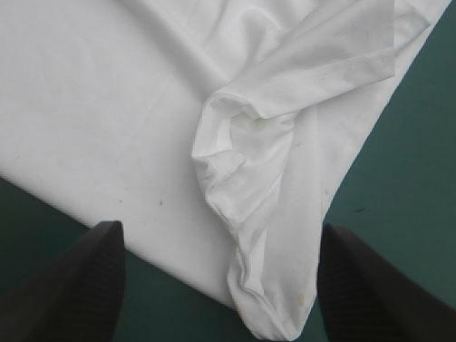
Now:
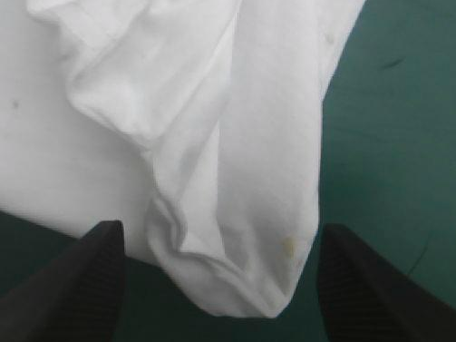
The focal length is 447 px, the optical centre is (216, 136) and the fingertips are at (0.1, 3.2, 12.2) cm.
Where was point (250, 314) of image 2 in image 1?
[277, 337]
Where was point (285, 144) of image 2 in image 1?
[301, 240]
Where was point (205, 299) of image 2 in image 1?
[252, 323]
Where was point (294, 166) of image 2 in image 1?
[306, 253]
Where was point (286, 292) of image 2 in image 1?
[298, 329]
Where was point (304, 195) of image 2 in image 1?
[310, 270]
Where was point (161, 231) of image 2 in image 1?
[235, 274]
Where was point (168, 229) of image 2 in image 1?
[239, 272]
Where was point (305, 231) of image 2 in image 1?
[310, 292]
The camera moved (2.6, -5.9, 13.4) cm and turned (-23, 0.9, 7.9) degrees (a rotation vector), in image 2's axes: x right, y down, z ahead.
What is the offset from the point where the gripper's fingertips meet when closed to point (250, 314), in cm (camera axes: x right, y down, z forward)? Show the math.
Same point in image 1: (277, 337)
Lens distortion: small
With the camera's turn undone = (277, 337) rotated by (23, -0.9, -7.9) degrees = (278, 137)
Shift in y = 137 - 314 = -177 px
Pixels from centre = 137 - 136 = 1 px
Depth = (focal length * move down - pixels from centre * move ahead) / shift = (447 * (-5.9) - 1 * 13.4) / (-177) = (-2637.3 - 13.4) / (-177) = -2650.7 / (-177) = 15.0 cm
Right of the camera = (x - centre x) * depth / focal length = (250 - 216) * 15.0 / 447 = 1.1 cm
Down from the camera = (y - centre y) * depth / focal length = (314 - 136) * 15.0 / 447 = 6.0 cm
Offset = (right, down, depth) - fingertips = (1.1, 6.0, 15.0) - (0.1, 3.2, 12.2) = (1.0, 2.8, 2.8) cm
Between the fingers? no
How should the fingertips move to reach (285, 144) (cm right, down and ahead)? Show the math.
Same point in image 1: (301, 240)
Lens distortion: small
With the camera's turn undone = (301, 240) rotated by (23, -0.9, -7.9) degrees = (294, 46)
Shift in y = 46 - 144 = -98 px
Pixels from centre = 46 - 136 = -90 px
Depth = (focal length * move down - pixels from centre * move ahead) / shift = (447 * (-5.9) - (-90) * 13.4) / (-98) = (-2637.3 - (-1206)) / (-98) = -1431.3 / (-98) = 14.6 cm
Right of the camera = (x - centre x) * depth / focal length = (285 - 216) * 14.6 / 447 = 2.3 cm
Down from the camera = (y - centre y) * depth / focal length = (144 - 136) * 14.6 / 447 = 0.3 cm
Offset = (right, down, depth) - fingertips = (2.3, 0.3, 14.6) - (0.1, 3.2, 12.2) = (2.2, -2.9, 2.4) cm
Between the fingers? no
